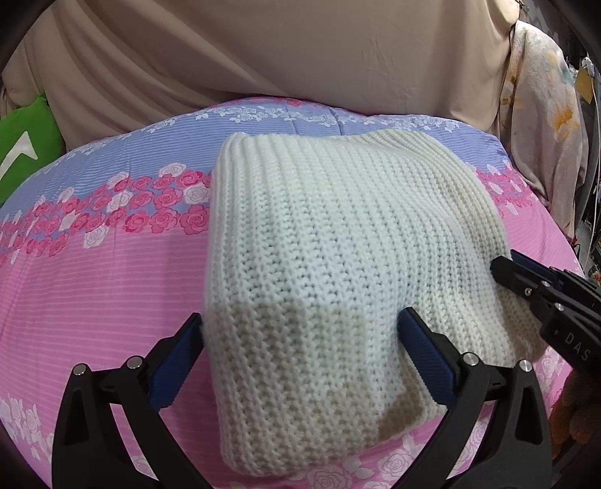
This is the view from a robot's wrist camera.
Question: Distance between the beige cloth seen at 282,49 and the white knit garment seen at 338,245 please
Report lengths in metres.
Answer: 0.446 m

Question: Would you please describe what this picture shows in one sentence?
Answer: A white knitted item lies on a pink and blue floral cover, with black gripper jaws with dark blue pads around it and a beige cloth hanging behind.

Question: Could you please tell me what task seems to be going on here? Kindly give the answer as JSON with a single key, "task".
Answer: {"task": "handling or folding a white knitted item on a bed-like surface with grippers"}

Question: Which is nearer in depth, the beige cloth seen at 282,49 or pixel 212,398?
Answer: pixel 212,398

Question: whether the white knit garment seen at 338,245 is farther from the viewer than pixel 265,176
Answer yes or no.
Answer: no

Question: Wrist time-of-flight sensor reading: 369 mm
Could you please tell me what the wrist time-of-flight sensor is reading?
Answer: 369 mm

